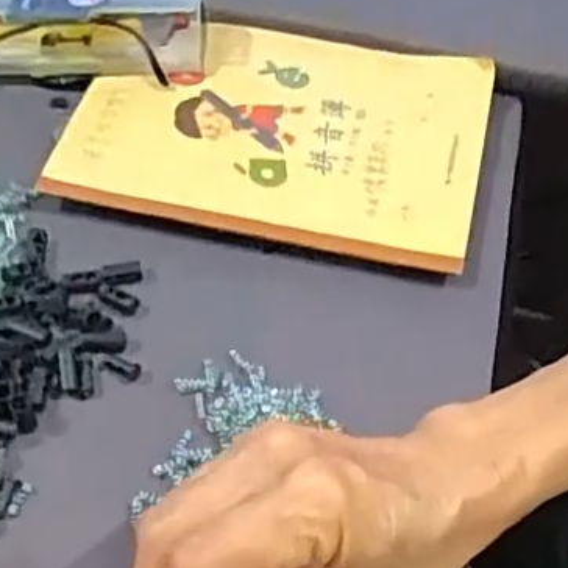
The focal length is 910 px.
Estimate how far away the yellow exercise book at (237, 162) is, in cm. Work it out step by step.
Edges: (78, 102), (481, 171)
Real span ≈ 21.1 cm
Span in the image = √((481 - 78)² + (171 - 102)²) = 409 px
Distance = focal length · real span / span in the image = 910 · 21.1 / 409 = 46.9 cm
